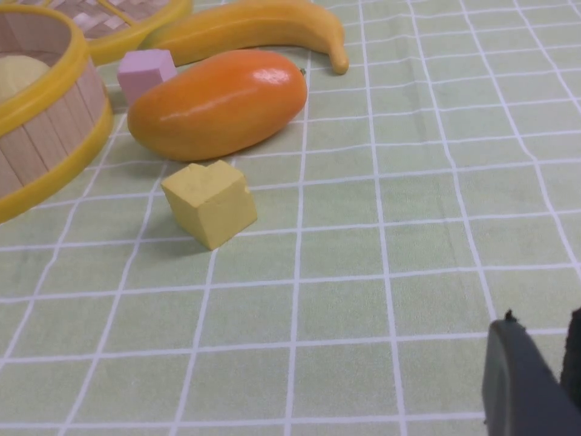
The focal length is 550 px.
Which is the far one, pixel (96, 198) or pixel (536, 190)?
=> pixel (96, 198)
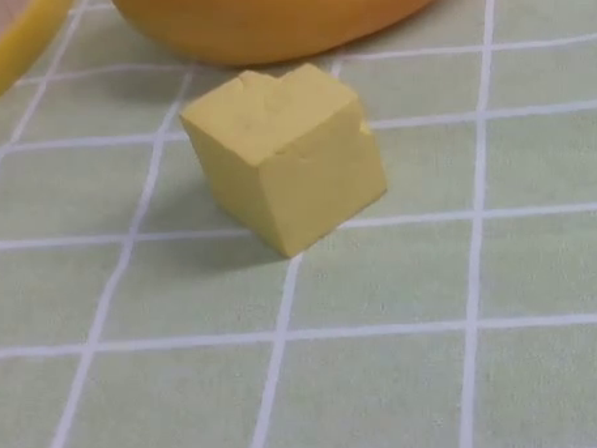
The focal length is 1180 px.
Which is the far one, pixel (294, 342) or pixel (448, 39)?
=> pixel (448, 39)
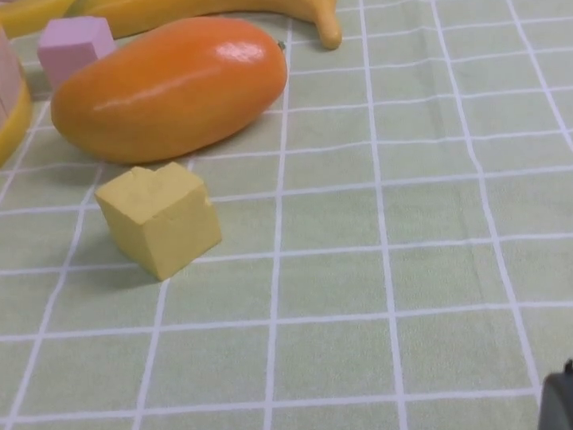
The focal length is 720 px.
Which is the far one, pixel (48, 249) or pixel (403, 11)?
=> pixel (403, 11)
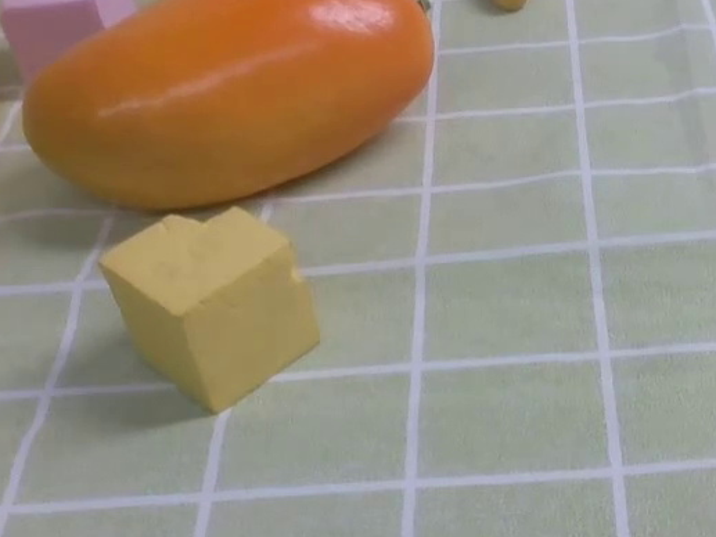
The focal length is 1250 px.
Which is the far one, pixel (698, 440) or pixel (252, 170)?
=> pixel (252, 170)
